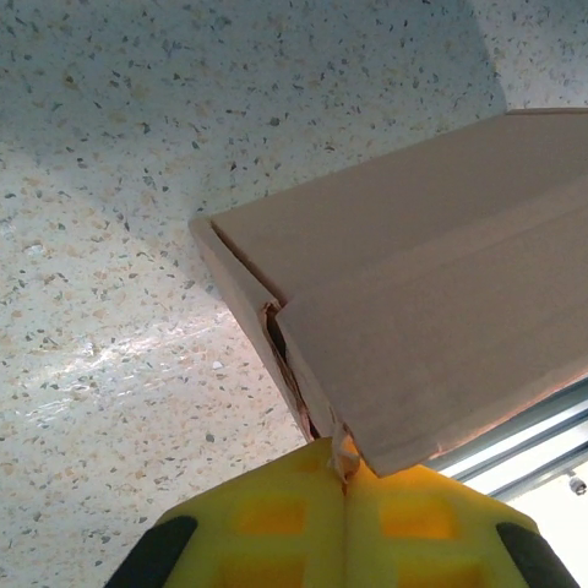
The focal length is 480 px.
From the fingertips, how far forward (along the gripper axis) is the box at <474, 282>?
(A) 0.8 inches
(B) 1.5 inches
(A) 0.8 inches
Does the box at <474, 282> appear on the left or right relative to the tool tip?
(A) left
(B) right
(B) right
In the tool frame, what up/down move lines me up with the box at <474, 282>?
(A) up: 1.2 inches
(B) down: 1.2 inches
(A) up: 1.2 inches
